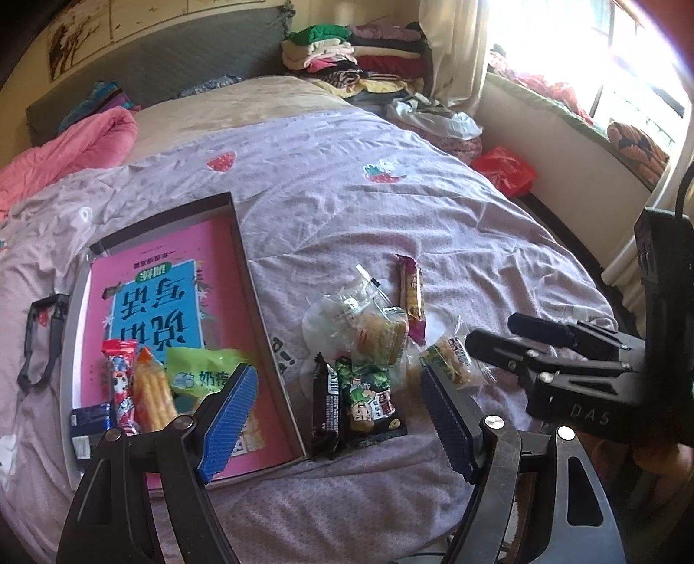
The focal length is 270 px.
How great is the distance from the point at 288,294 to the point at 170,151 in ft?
1.719

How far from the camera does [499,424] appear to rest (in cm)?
6.8

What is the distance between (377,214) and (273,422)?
245 millimetres

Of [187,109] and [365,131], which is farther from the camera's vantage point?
[187,109]

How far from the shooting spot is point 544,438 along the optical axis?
0.199 ft

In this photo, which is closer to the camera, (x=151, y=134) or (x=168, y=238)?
(x=168, y=238)

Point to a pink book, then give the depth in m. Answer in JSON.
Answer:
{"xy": [165, 295], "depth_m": 0.234}

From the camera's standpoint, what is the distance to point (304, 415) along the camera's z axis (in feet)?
0.630

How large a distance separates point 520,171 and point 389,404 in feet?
5.081

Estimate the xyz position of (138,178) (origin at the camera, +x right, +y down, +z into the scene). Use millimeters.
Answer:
(-413, -242, 387)

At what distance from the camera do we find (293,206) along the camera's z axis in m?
0.323

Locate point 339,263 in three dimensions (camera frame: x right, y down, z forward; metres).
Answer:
(-0.002, -0.033, 0.263)

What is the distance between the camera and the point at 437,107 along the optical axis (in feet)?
3.933

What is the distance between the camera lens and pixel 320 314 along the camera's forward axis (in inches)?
9.06

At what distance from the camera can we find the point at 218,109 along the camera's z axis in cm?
73.3

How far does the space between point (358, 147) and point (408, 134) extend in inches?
7.60

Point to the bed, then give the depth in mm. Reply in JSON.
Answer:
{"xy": [434, 208], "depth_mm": 320}

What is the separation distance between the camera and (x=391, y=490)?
6.28 inches
